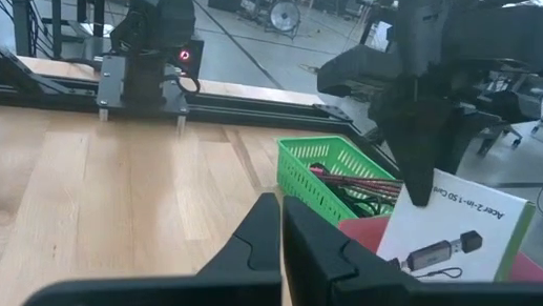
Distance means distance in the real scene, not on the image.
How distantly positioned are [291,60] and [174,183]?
381.7 centimetres

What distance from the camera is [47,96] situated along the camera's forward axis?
0.432m

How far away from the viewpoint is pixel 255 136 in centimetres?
54.1

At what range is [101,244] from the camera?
0.282m

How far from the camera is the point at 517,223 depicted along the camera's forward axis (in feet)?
0.702

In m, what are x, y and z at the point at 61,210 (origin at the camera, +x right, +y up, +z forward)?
(-0.191, -0.052, 0.300)

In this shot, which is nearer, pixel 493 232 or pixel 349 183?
pixel 493 232

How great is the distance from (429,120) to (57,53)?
8.979 ft

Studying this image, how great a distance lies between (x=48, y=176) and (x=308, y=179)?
10.59 inches

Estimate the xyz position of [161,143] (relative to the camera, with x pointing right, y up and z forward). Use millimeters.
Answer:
(-146, 12, 446)

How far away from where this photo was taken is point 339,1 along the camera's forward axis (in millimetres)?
4653

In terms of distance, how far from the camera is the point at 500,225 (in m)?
0.220

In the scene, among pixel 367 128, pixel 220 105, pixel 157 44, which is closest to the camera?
pixel 157 44

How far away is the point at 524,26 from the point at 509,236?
0.416 ft

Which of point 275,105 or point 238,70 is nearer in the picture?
point 275,105

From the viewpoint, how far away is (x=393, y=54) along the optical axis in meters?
0.232

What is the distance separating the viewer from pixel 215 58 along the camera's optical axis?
3.432 m

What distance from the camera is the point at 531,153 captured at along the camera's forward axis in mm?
3826

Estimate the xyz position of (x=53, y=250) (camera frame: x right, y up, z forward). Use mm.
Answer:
(-174, -78, 263)

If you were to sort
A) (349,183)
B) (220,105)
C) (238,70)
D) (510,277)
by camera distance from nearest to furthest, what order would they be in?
1. (510,277)
2. (349,183)
3. (220,105)
4. (238,70)

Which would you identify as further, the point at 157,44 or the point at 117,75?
the point at 117,75

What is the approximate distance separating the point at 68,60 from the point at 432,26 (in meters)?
0.581

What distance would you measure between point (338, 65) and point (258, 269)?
0.196 m
